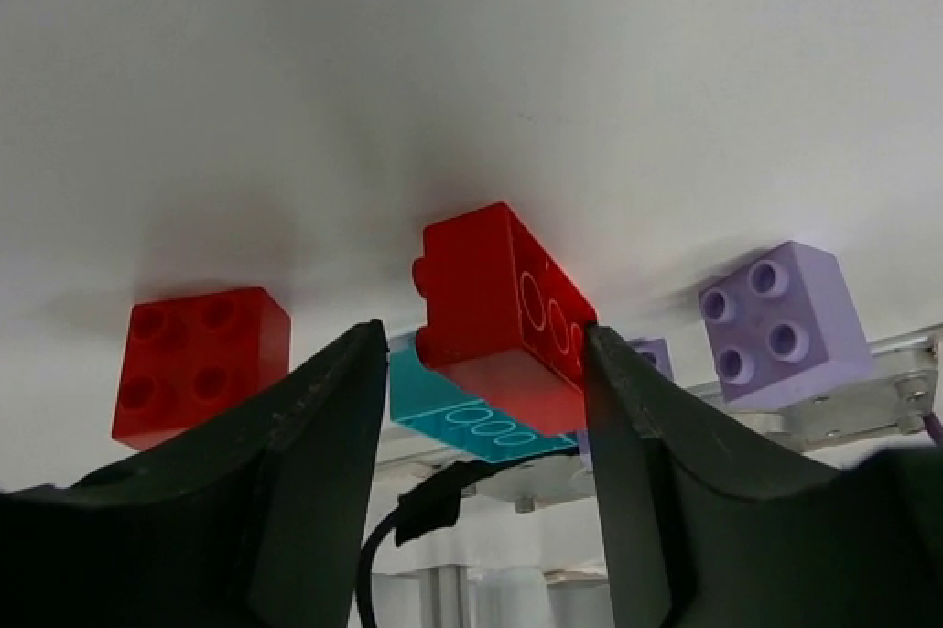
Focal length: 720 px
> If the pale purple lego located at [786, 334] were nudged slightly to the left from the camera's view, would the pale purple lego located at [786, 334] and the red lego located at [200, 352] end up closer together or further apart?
closer together
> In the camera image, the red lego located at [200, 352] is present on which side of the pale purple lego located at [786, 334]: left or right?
left
